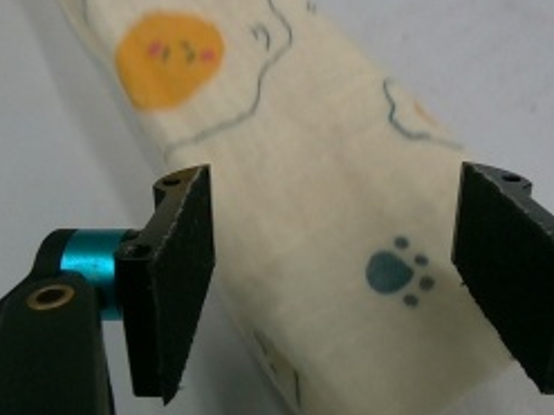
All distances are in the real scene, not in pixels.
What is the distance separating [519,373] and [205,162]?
0.280 ft

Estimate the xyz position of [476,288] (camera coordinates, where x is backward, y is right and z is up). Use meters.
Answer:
(-0.087, 0.036, -0.014)

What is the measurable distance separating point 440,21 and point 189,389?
0.147m

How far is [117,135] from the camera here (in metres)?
0.160

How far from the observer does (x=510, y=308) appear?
0.253 feet

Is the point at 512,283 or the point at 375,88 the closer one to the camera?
the point at 512,283

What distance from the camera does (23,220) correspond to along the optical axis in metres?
0.147

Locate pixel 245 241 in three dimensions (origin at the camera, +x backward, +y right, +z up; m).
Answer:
(-0.100, -0.006, -0.007)

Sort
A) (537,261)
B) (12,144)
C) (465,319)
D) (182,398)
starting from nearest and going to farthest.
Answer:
(537,261) < (465,319) < (182,398) < (12,144)

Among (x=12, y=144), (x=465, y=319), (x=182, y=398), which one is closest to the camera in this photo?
(x=465, y=319)

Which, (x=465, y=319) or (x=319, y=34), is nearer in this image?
(x=465, y=319)

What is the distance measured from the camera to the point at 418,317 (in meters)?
0.091

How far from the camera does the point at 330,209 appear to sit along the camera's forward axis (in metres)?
0.100

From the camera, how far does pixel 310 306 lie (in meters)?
0.093

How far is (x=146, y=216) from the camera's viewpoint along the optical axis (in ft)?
0.465

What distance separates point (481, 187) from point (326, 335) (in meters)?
0.038

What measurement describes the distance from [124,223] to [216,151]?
0.044m

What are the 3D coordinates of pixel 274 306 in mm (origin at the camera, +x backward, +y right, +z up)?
(-94, 0, -19)

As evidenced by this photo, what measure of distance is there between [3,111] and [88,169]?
46 mm

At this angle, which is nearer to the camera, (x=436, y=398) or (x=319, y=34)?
(x=436, y=398)

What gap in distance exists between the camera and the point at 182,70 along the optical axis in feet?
0.435

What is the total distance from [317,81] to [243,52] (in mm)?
24

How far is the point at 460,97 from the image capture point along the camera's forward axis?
154 mm
